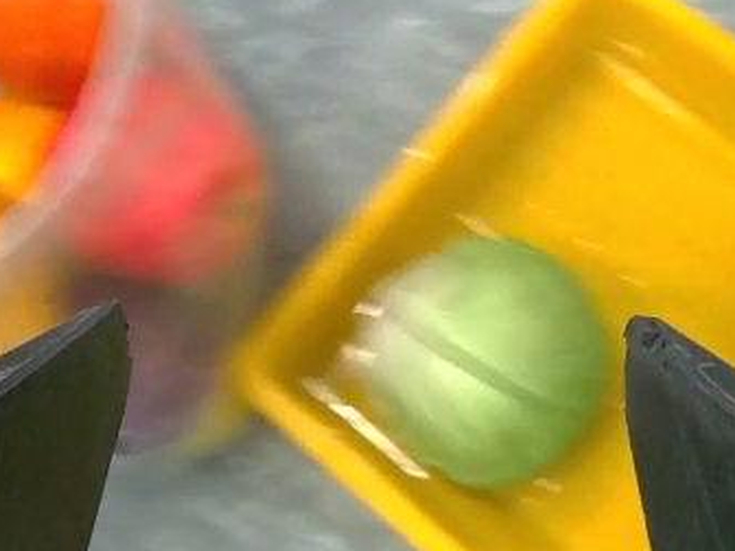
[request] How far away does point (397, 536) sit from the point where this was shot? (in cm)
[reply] Approximately 43.1 centimetres.
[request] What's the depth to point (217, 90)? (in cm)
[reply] About 34.5 centimetres from the camera.
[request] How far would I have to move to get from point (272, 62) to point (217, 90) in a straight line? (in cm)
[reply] Approximately 14.8 centimetres.
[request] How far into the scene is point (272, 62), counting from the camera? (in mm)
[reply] 487 millimetres, roughly.
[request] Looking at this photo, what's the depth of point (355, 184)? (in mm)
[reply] 467 millimetres, roughly.
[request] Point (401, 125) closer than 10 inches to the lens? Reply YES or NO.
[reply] NO
